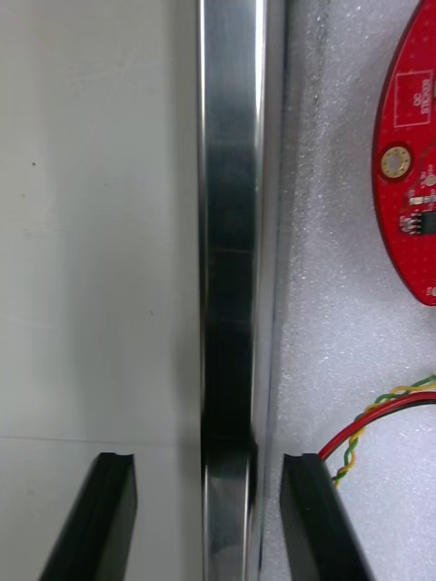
- Looking at this photo, what's the depth of the light table near (x=91, y=227)? Say it as you would aloud.
- Ninety-five millimetres.
- How far is the round red circuit board near (x=414, y=163) located from the light table near (x=91, y=227)? Say it as you would aloud.
- Seventy-six millimetres.
- Check whether the distance from the camera to the round red circuit board near (x=414, y=163) is below 50 millimetres. Reply YES or NO.
- NO.
- How far from pixel (x=82, y=145) is pixel (x=124, y=345)? Say it as you would aloud.
- Fifty-six millimetres.
- Which sits in front relative to the camera, pixel (x=299, y=296) or pixel (x=43, y=477)?
- Pixel (x=299, y=296).
- What depth would a depth sensor at the camera report for pixel (x=396, y=510)? Say it as you would aloud.
- One hundred fifteen millimetres.
- Camera distance of pixel (x=155, y=512)? Say it as you would aloud.
- One hundred twenty-seven millimetres.
